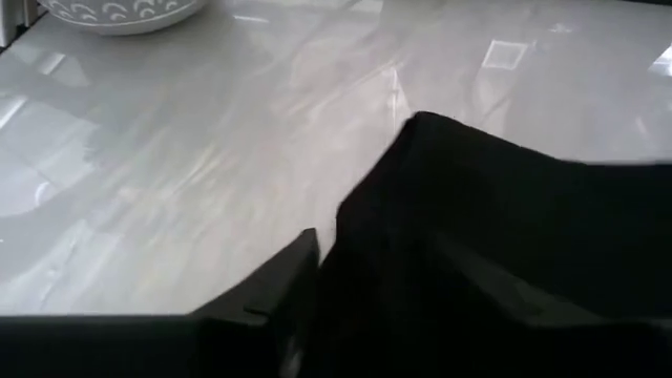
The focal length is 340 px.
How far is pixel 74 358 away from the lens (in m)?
0.036

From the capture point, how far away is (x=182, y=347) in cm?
3.6

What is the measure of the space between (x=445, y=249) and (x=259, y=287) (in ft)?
0.170

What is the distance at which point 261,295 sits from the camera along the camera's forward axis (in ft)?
0.216

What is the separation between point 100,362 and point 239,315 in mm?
23

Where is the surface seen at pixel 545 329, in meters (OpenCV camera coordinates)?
(0.034, 0.023, 0.055)

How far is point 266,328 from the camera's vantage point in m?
0.061

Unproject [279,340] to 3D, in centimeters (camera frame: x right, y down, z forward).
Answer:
(-1.2, 3.1, 7.0)

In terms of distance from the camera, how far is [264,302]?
0.063 m

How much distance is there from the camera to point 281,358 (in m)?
0.073

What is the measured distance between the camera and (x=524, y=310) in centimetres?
6.2

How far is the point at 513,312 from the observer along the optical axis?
6.3 centimetres

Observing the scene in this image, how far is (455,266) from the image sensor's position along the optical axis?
8.6 centimetres

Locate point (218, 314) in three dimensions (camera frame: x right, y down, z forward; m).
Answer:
(-0.021, 0.021, 0.059)
